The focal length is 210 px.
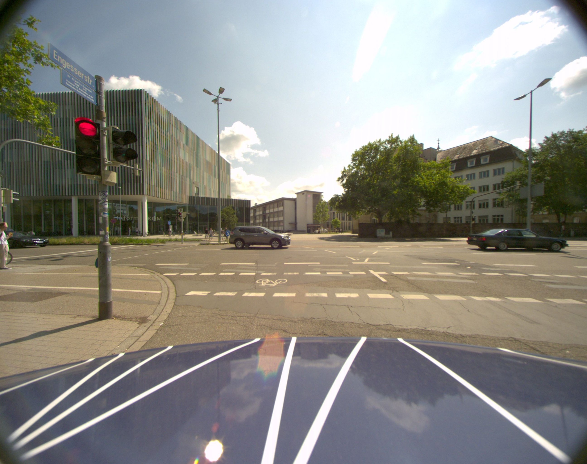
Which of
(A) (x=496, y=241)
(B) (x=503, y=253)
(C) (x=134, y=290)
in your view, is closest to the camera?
(C) (x=134, y=290)

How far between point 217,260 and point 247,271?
12.2 feet

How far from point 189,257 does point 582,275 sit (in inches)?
693

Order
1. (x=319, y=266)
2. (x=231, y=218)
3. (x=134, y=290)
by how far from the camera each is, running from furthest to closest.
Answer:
(x=231, y=218) → (x=319, y=266) → (x=134, y=290)

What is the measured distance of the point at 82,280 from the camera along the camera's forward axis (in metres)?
6.72

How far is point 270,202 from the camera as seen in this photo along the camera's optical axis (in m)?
74.8

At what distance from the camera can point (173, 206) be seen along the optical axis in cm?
5205

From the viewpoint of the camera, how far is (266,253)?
13.2 meters

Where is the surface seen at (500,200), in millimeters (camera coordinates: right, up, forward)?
(42816, 7007, 42967)

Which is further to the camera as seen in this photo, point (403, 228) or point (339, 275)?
point (403, 228)

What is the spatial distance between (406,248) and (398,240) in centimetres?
1464

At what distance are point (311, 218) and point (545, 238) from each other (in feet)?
153

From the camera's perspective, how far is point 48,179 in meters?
40.5

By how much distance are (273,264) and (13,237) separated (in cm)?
1033

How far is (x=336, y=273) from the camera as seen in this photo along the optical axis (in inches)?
307

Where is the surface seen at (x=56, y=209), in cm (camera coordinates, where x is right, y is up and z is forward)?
(-5270, 546, 4559)

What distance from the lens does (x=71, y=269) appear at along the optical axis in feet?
30.2

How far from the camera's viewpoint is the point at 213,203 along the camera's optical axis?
56.6 meters

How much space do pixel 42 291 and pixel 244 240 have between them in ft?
32.9

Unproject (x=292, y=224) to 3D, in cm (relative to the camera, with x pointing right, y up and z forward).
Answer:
(-55, 316, 6784)

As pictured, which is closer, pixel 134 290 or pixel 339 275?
pixel 134 290

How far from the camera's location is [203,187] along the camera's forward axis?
201ft

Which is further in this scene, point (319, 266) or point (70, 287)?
point (319, 266)
